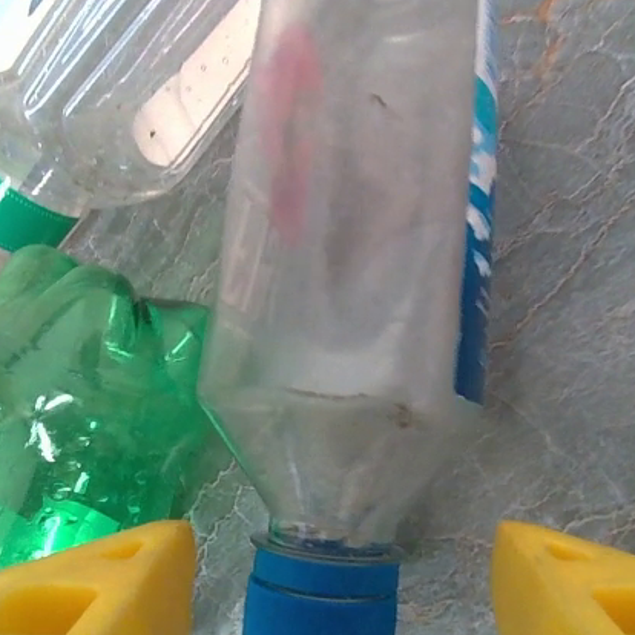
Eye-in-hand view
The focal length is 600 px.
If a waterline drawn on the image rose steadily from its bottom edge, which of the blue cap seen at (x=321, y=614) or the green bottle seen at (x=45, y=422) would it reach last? the green bottle
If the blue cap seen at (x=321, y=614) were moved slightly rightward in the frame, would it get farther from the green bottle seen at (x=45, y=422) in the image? yes
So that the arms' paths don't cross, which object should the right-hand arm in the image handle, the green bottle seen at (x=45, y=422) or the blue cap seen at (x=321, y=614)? the blue cap
